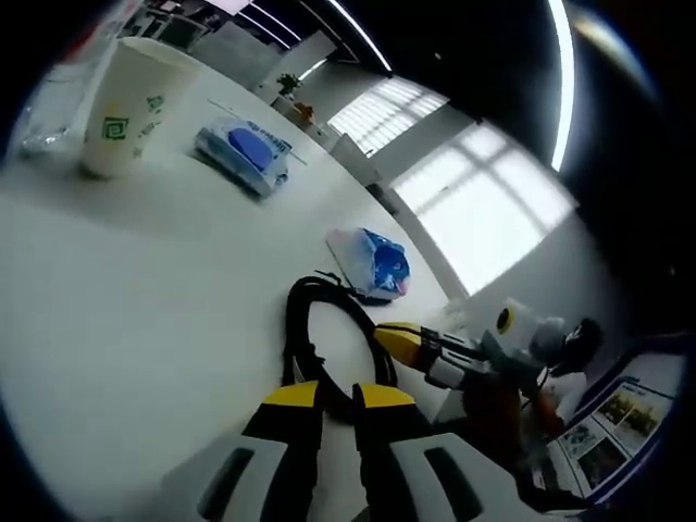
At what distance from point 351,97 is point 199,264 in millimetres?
4829

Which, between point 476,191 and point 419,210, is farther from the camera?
point 419,210

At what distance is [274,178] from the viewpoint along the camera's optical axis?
0.897 feet

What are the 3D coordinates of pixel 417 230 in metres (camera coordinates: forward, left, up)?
(2.353, -0.787, 0.498)

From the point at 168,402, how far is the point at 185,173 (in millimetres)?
188

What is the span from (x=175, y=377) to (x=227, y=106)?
54.5 centimetres

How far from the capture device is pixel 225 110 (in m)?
0.337

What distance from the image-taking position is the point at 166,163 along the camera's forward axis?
0.469 ft

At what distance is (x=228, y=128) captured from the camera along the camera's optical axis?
241mm

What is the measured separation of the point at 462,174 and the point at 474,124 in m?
0.861

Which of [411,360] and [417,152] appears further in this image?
[417,152]

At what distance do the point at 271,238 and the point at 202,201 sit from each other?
0.259 ft

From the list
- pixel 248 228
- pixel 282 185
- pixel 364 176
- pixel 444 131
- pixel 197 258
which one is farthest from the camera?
pixel 444 131

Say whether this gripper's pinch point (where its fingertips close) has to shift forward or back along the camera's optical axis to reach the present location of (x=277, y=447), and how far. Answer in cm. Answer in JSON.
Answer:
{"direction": "back", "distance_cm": 6.7}

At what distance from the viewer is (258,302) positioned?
0.156 meters

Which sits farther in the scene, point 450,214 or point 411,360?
point 450,214

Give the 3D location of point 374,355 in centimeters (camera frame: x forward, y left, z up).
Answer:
(23.8, -3.4, -8.4)

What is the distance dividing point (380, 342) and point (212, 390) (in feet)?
0.553

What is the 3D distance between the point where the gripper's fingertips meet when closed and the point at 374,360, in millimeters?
122

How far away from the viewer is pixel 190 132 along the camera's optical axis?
0.198m

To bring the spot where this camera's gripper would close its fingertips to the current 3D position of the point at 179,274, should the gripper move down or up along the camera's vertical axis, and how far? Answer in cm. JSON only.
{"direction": "up", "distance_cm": 5.2}

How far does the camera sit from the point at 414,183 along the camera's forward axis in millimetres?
2477

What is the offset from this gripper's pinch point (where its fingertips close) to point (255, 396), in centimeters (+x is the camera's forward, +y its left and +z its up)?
(-1.5, 4.7, -1.6)

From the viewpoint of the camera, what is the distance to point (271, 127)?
0.514m

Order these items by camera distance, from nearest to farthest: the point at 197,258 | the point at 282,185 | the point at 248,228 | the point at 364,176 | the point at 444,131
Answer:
the point at 197,258, the point at 248,228, the point at 282,185, the point at 364,176, the point at 444,131

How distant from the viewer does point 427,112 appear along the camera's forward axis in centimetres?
254.3

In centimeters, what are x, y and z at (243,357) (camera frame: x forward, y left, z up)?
(12.0, 5.8, -4.7)
